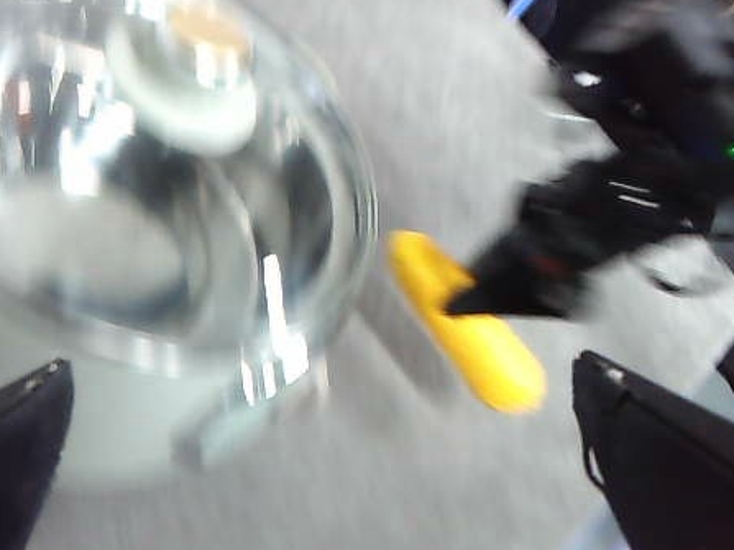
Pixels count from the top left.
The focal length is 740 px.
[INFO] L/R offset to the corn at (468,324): 92mm right.
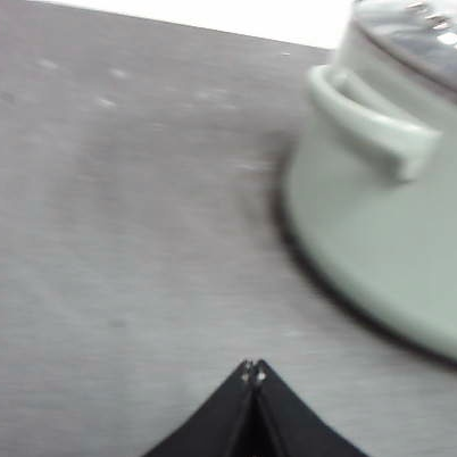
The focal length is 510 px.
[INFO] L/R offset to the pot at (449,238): 91mm right.
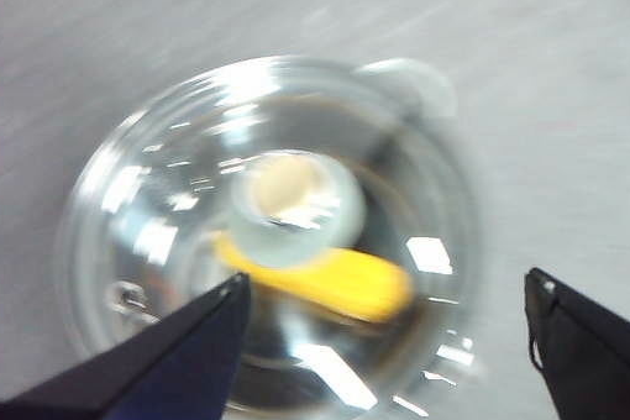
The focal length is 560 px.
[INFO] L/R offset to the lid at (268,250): 64mm left.
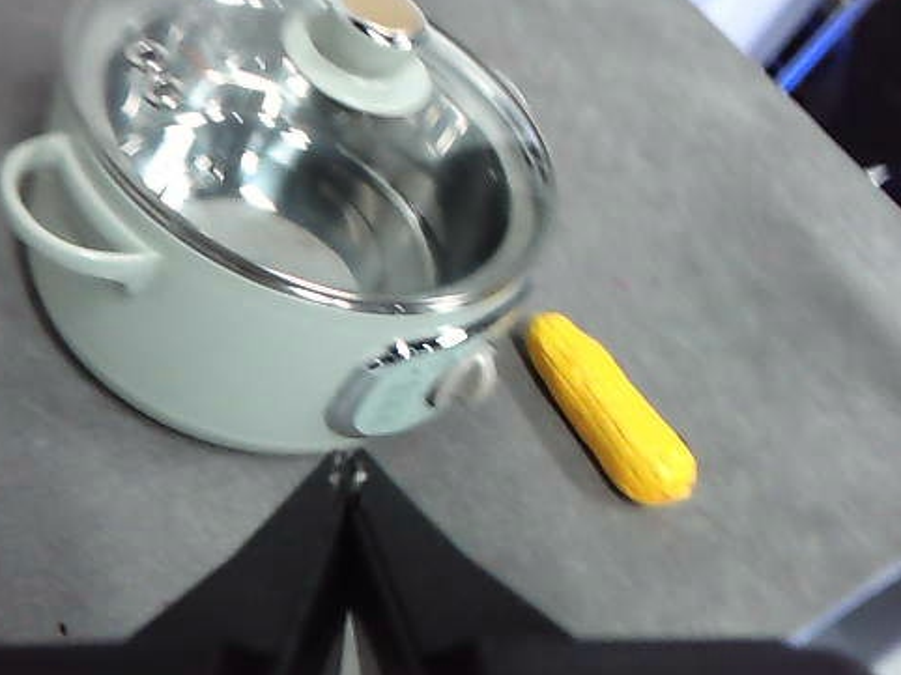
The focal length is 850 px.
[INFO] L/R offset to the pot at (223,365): 51mm left.
